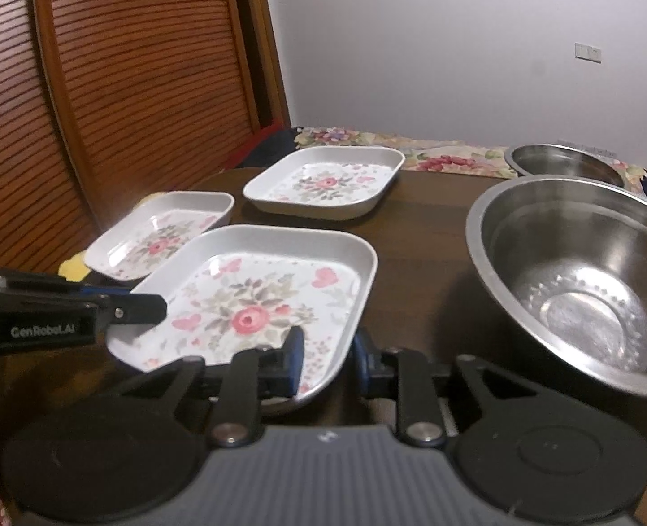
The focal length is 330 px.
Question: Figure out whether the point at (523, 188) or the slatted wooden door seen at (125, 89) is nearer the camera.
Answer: the point at (523, 188)

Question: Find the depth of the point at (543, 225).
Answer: 18.4 cm

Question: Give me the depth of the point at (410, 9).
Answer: 143.1 cm

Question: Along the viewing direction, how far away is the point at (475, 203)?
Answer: 17.1 cm

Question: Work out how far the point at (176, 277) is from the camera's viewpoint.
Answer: 20.5 cm

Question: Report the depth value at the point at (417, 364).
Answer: 9.0 cm

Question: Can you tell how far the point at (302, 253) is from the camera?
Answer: 21.3 cm

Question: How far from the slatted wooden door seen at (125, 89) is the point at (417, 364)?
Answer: 92.9 cm

